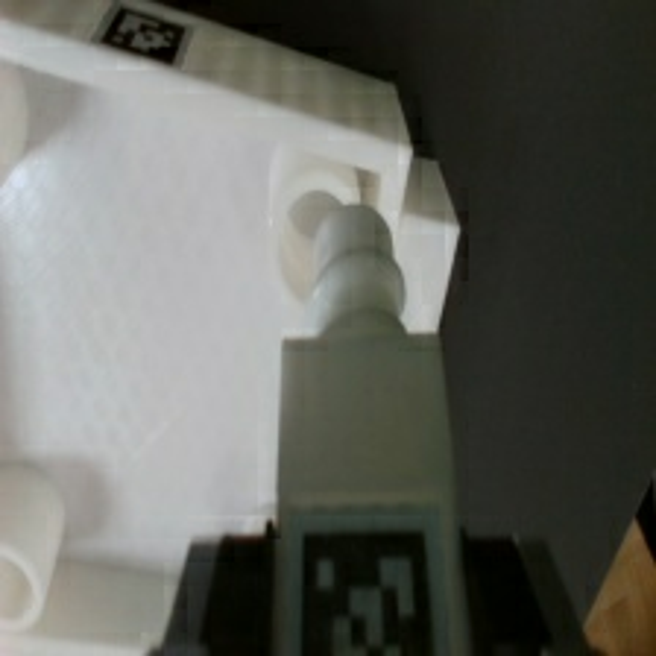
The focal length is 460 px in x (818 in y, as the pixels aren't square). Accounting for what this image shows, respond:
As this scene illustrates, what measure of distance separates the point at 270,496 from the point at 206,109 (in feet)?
0.399

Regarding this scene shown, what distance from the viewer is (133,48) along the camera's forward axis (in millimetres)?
135

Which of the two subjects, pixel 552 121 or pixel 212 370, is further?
pixel 212 370

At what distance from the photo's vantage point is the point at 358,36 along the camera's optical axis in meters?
0.159

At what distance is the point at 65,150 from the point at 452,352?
0.523ft

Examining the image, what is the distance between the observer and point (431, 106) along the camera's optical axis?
0.556ft

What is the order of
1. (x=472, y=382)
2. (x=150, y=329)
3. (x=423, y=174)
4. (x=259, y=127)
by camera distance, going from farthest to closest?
(x=472, y=382), (x=150, y=329), (x=423, y=174), (x=259, y=127)

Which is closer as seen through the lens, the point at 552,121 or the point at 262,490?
the point at 552,121

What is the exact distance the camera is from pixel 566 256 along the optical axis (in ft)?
0.641

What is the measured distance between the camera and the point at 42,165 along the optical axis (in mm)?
163

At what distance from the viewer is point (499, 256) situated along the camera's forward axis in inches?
7.59

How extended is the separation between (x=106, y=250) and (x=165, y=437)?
0.056m

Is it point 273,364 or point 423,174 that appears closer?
point 423,174

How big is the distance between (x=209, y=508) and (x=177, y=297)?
6.8 cm

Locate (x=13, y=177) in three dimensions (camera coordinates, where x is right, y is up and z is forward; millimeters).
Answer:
(-112, 29, 163)

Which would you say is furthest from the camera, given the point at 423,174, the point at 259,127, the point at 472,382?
the point at 472,382

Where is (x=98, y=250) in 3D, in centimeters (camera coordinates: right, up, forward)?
(-8.9, 1.5, 17.6)

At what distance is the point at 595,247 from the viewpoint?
195mm

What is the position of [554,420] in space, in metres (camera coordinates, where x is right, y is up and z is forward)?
(0.108, -0.027, 0.226)

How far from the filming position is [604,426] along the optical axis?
229mm

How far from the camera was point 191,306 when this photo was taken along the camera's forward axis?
18.8 cm

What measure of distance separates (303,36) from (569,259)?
123mm

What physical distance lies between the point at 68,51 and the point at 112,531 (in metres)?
0.139
